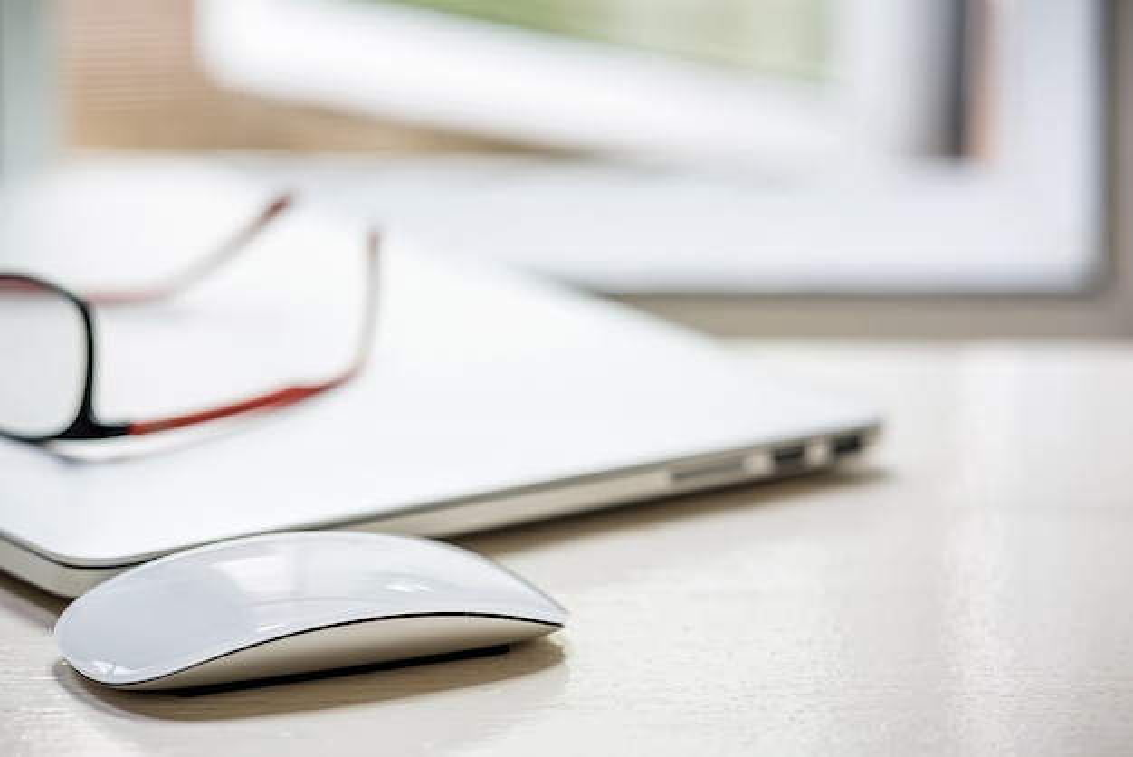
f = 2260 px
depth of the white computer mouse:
47.3 cm
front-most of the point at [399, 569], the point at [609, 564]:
the point at [399, 569]
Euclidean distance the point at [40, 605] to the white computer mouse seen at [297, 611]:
8.8 cm
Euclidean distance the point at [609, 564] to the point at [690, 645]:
7.1 cm
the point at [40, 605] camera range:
53.0 cm
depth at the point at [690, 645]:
51.3 cm
